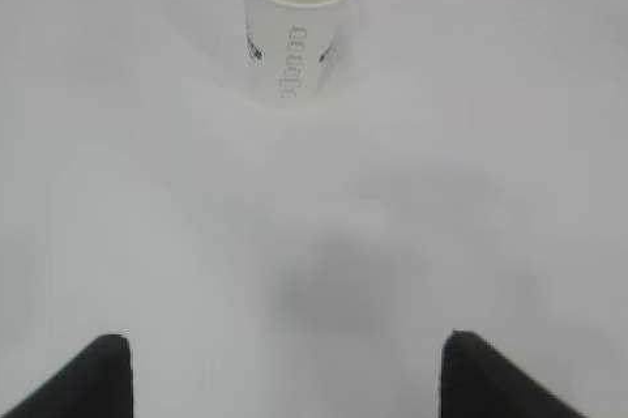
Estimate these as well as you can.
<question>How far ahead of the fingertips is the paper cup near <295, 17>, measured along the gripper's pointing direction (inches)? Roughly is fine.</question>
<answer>12 in</answer>
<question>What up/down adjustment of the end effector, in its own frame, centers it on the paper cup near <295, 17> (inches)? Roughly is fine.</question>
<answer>up 2 in</answer>
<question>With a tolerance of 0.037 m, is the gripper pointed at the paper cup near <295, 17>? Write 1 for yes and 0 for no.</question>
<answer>0</answer>
